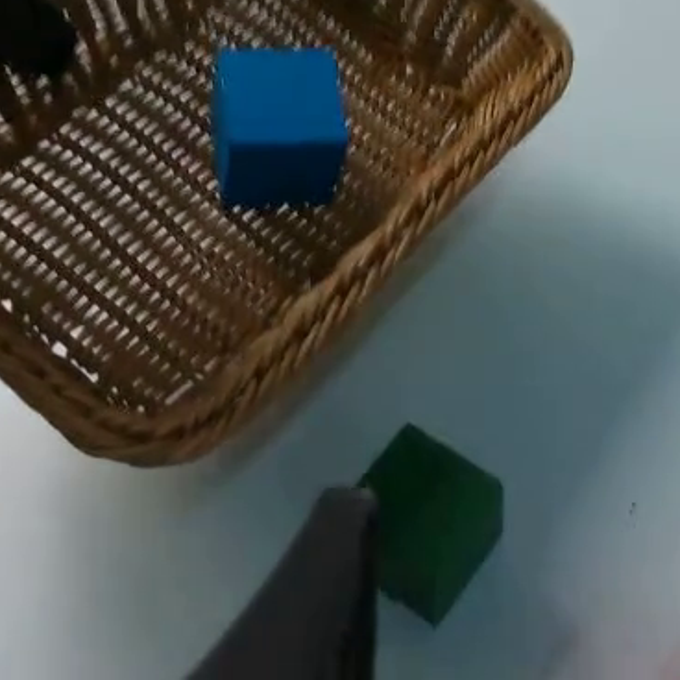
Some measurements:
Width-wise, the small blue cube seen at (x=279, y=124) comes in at 60 millimeters.
